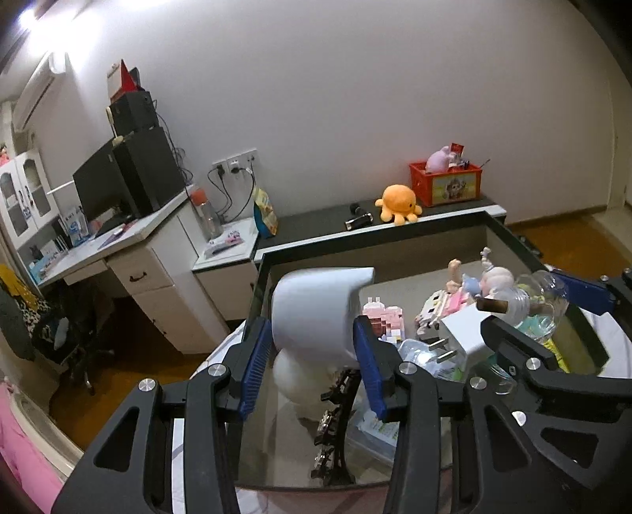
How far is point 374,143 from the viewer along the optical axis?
3.436 ft

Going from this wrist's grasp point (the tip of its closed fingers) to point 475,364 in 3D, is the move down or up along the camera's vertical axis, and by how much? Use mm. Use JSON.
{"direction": "down", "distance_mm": 34}

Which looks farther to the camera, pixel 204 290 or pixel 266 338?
pixel 204 290

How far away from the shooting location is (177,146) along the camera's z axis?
1027 mm

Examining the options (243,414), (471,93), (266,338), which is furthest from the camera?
(471,93)

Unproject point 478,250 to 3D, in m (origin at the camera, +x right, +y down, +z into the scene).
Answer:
(0.210, -0.013, 0.251)

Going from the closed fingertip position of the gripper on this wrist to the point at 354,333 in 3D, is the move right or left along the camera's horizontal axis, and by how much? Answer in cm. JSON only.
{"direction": "right", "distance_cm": 2.1}

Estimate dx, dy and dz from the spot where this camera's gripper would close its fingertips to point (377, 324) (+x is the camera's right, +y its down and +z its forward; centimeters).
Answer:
(5.6, 1.8, 5.9)

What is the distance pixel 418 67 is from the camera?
31.62 inches

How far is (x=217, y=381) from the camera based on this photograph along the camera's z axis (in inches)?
2.74

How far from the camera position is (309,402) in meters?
0.129

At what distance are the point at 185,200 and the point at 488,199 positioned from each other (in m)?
1.479

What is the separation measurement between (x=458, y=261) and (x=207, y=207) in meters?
1.152

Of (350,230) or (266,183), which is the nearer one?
(350,230)

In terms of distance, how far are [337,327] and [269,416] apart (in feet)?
0.411

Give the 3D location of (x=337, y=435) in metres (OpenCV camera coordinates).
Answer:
(0.015, 0.099, 0.112)

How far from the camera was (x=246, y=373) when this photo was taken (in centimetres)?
7.6

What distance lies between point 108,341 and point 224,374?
205.3cm

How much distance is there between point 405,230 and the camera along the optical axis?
25.5 cm

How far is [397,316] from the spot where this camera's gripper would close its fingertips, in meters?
0.098

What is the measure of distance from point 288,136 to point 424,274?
1006 millimetres

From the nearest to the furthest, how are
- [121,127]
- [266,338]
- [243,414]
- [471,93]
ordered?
[243,414], [266,338], [121,127], [471,93]

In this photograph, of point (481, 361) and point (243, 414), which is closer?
point (243, 414)

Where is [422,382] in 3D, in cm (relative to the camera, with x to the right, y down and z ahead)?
(3.7, 4.1, 6.8)

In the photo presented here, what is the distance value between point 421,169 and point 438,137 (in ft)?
0.689

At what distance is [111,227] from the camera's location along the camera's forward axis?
3.331ft

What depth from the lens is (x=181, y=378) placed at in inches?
40.07
